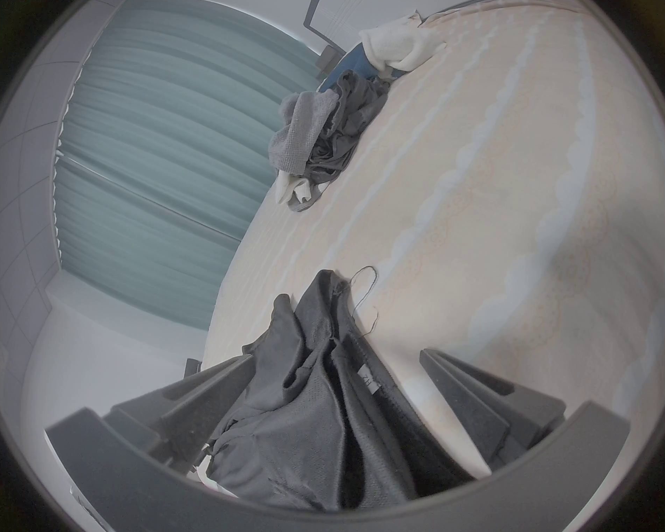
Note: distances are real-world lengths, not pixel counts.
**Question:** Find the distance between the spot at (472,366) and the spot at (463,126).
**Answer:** around 17.7 cm

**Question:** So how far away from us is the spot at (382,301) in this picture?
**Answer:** around 12.4 cm

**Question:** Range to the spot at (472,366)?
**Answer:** around 6.4 cm

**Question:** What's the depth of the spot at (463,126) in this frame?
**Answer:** around 10.9 cm

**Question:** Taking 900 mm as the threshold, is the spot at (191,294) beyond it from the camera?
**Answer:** yep

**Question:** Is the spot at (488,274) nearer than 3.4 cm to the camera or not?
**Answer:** nope

